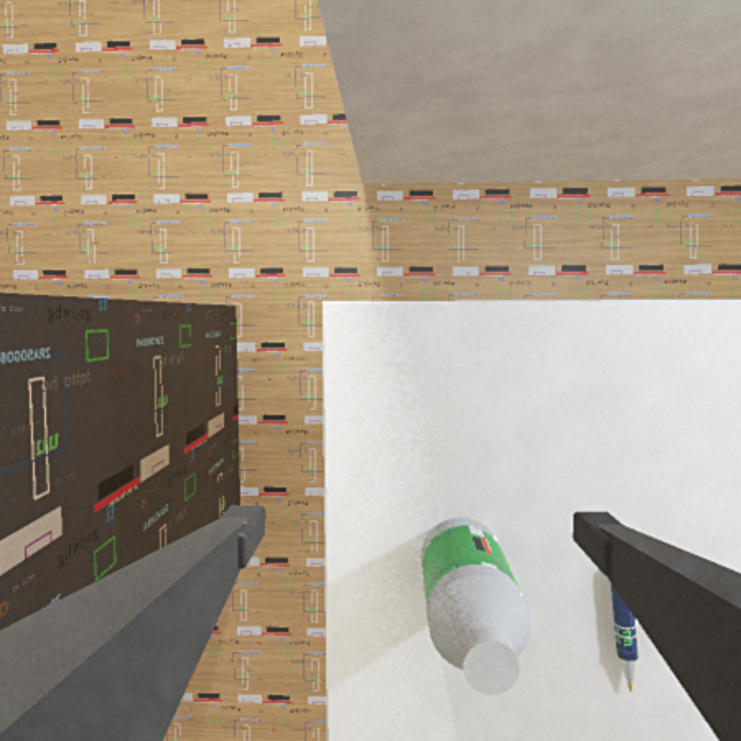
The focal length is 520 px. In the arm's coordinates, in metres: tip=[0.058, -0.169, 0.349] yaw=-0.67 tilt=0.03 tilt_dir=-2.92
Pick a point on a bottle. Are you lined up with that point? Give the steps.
Bottle: pixel (475, 605)
Spot straight below the gripper: (403, 390)
Gap right in the image ≈ 0.041 m
Gap up in the image ≈ -0.110 m
Image right, in the arm's axes = (cos(yaw), sin(yaw)) = (cos(-0.67), sin(-0.67)) = (0.784, -0.621)
Image up, in the arm's axes = (-sin(yaw), cos(yaw)) = (0.621, 0.784)
Move = gap right × image right + gap up × image up = 0.041 × (0.784, -0.621) + (-0.110) × (0.621, 0.784) = (-0.036, -0.112) m
Target = tip + move = (0.058, -0.169) + (-0.036, -0.112) = (0.022, -0.281) m
Distance to move = √((-0.036)² + (-0.112)²) = 0.118 m
Lined up (within 0.02 m)? 0.118 ≥ 0.02, so no
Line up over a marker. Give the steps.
Marker: pixel (624, 636)
Spot straight below the gripper: (403, 390)
Gap right in the image ≈ 0.169 m
Gap up in the image ≈ -0.183 m
Image right, in the arm's axes = (cos(yaw), sin(yaw)) = (cos(-0.67), sin(-0.67)) = (0.784, -0.621)
Image up, in the arm's axes = (-sin(yaw), cos(yaw)) = (0.621, 0.784)
Move = gap right × image right + gap up × image up = 0.169 × (0.784, -0.621) + (-0.183) × (0.621, 0.784) = (0.019, -0.248) m
Target = tip + move = (0.058, -0.169) + (0.019, -0.248) = (0.077, -0.417) m
Distance to move = √(0.019² + (-0.248)²) = 0.249 m
Already lined up (within 0.02 m)? 0.249 ≥ 0.02, so no
